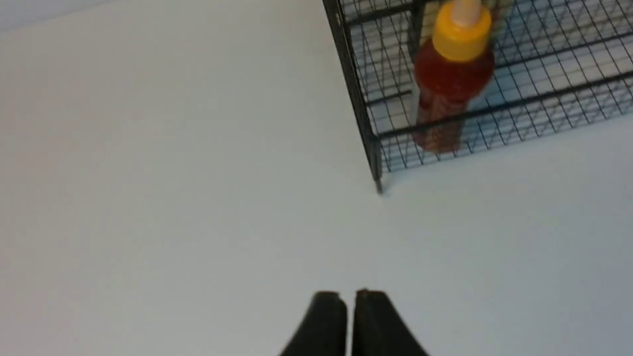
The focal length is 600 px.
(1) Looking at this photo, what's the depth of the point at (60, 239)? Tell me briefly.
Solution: Roughly 50.8 centimeters.
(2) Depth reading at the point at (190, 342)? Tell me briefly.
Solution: Roughly 46.5 centimeters.
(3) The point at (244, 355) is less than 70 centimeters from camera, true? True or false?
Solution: true
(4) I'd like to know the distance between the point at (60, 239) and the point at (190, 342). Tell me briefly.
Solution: The distance is about 14.5 centimeters.
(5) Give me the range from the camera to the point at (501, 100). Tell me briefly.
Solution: About 51.9 centimeters.
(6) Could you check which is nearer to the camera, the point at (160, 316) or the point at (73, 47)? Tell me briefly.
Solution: The point at (160, 316), it seems.
